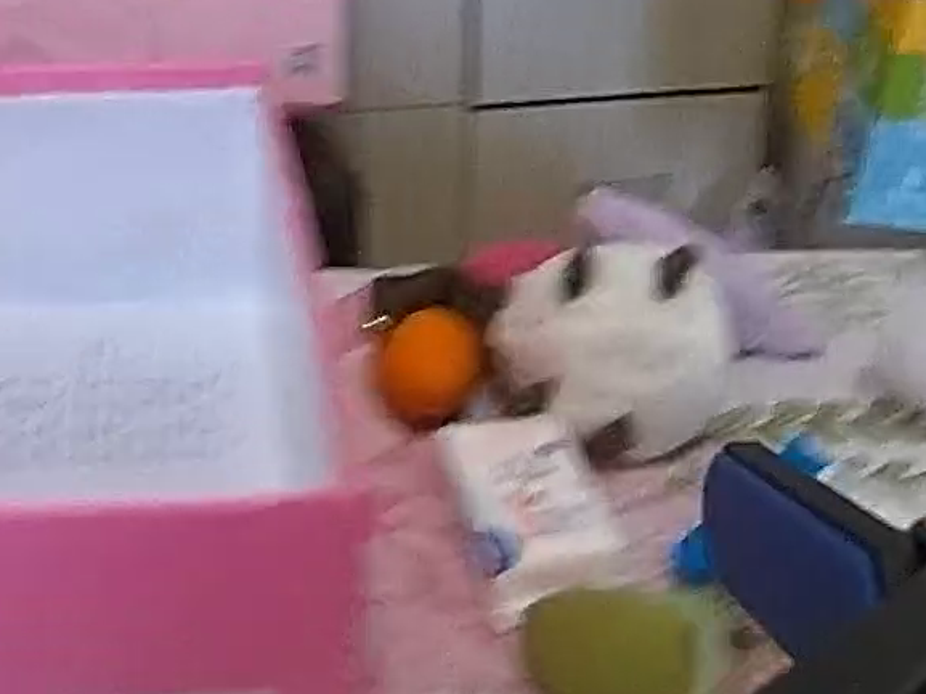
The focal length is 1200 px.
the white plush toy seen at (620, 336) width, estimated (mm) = 85
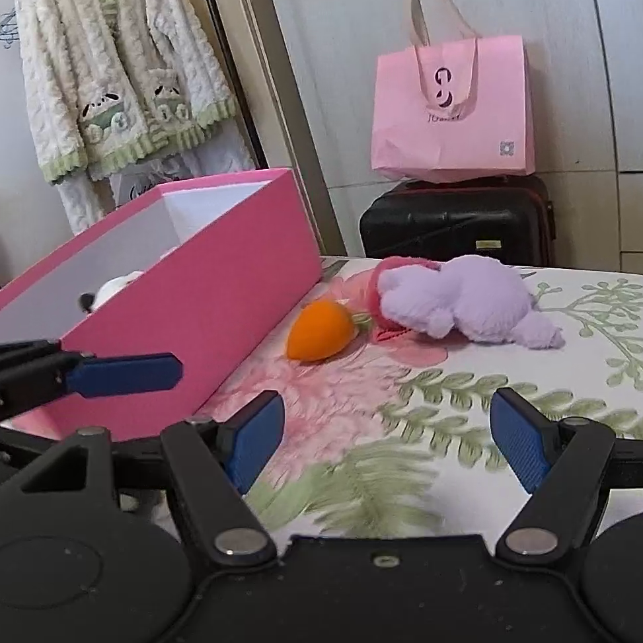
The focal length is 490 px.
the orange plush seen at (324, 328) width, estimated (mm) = 53
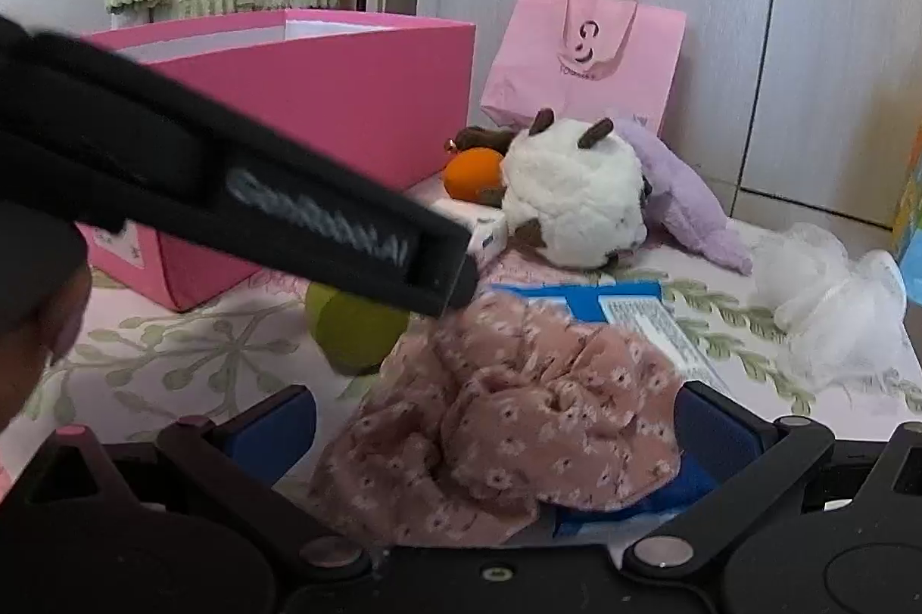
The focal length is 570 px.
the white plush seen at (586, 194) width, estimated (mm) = 73
